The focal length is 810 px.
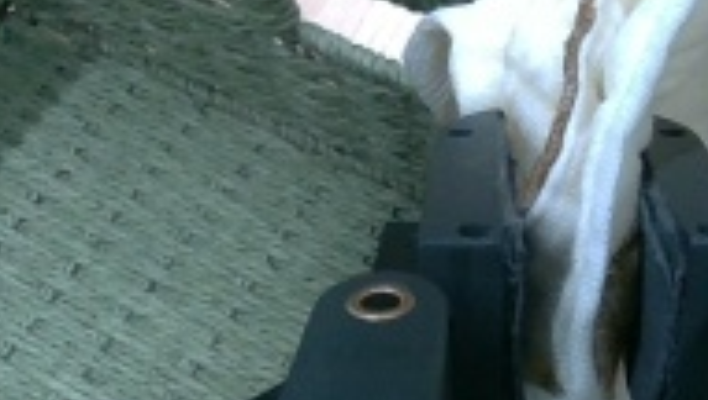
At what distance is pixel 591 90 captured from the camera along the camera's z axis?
3.60 inches

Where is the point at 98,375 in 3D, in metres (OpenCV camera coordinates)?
(-0.071, 0.050, 0.245)

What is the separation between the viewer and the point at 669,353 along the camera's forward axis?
0.076 metres

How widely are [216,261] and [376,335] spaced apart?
0.187 metres

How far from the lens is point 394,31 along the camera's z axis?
0.283 meters

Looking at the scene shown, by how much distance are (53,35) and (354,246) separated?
5.67 inches

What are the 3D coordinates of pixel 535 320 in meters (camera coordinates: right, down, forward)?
(0.020, 0.013, 0.087)

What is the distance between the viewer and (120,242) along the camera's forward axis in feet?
0.865

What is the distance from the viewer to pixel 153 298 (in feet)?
0.828

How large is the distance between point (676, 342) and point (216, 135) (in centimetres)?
21.5

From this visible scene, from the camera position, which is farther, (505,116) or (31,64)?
(31,64)

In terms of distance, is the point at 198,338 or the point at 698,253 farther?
the point at 198,338

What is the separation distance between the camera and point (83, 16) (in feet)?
0.909

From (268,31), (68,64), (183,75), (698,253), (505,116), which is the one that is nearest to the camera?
(698,253)

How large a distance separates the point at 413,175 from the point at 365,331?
16.0cm

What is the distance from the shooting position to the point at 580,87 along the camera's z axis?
92 millimetres

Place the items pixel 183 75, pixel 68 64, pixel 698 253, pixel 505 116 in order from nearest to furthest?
pixel 698 253 < pixel 505 116 < pixel 183 75 < pixel 68 64

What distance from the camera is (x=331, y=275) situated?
9.57 inches

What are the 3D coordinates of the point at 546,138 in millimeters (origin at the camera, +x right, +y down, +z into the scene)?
(23, -7, 94)

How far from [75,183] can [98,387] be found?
0.069m

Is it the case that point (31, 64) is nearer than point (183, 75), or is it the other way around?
point (183, 75)

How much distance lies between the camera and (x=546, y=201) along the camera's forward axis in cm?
8.8

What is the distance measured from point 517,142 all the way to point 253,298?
0.514 ft
